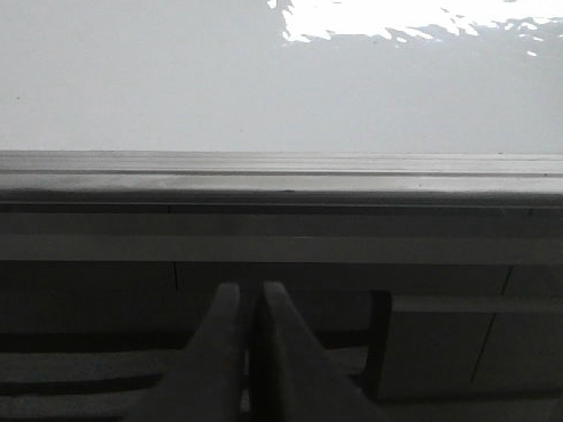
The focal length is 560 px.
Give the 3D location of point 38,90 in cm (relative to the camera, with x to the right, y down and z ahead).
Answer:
(-10.8, -5.3, 24.3)

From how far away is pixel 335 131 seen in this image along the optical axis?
24.6cm

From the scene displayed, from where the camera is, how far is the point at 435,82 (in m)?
0.250

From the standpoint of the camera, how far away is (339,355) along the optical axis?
0.376m

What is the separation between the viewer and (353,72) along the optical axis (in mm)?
249

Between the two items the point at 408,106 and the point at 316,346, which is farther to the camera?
the point at 408,106

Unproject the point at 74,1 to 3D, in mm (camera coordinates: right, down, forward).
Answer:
(-94, -96, 247)

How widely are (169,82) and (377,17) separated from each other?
9.8 centimetres

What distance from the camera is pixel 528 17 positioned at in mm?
254

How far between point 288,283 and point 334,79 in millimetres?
116

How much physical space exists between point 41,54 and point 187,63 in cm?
6.6

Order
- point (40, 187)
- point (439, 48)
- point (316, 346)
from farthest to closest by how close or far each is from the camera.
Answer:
point (439, 48) > point (40, 187) > point (316, 346)

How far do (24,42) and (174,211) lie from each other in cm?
10.3

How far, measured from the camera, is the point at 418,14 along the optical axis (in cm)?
25.3

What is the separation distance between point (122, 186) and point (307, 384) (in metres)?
0.171

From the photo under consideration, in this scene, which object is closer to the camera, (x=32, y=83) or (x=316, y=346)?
(x=316, y=346)

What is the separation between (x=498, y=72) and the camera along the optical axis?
0.251m

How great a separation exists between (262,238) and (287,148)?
0.044 m

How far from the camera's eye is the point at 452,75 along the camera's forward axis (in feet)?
0.822

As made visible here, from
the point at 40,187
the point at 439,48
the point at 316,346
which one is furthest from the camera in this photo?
the point at 439,48

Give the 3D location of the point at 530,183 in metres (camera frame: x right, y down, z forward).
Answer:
(0.104, -0.012, 0.243)

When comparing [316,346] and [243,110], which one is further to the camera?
[243,110]

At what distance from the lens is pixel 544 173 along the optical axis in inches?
9.66
